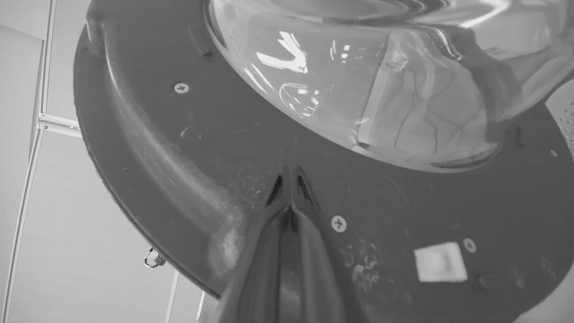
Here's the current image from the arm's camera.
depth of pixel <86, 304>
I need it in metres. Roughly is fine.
0.77 m.
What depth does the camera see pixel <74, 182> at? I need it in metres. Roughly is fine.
0.81 m.
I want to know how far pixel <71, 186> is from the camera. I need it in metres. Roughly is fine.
0.80 m.
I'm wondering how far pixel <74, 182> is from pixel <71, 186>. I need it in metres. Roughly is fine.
0.02 m.
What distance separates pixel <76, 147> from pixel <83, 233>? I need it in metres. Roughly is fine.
0.35 m.
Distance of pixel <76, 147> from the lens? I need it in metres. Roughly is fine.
0.89 m.
